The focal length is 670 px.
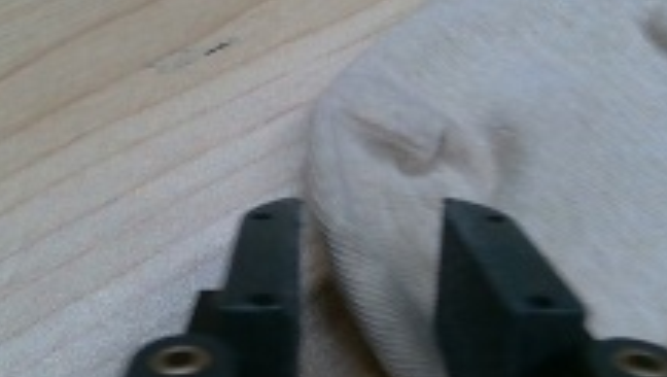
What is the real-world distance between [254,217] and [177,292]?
2.7cm

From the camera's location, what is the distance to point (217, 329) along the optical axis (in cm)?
7.3

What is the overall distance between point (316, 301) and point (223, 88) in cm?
5.7

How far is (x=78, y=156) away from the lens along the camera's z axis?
0.410 ft

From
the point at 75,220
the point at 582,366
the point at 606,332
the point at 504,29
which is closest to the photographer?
the point at 582,366

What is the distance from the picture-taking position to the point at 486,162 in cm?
11.5

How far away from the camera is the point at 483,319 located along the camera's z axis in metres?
0.078

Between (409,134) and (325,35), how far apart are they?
0.045 m

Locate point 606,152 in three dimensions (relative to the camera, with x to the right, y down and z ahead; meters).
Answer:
(0.047, -0.006, 0.117)

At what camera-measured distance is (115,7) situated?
145 millimetres

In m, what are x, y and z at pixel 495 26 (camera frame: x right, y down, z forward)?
(0.033, -0.033, 0.139)

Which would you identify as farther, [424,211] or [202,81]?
[202,81]

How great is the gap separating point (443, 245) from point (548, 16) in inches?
2.86

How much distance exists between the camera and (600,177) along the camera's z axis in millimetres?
114

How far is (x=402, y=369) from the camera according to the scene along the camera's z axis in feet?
0.329

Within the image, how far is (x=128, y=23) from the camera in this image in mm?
143

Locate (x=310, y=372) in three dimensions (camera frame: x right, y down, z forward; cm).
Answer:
(-0.4, 3.0, 10.7)

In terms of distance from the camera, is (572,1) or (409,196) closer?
(409,196)

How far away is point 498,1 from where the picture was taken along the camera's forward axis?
14.5 centimetres

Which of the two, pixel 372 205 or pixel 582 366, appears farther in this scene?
pixel 372 205

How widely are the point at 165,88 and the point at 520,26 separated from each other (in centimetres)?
7.3

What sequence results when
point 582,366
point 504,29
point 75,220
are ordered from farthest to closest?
1. point 504,29
2. point 75,220
3. point 582,366
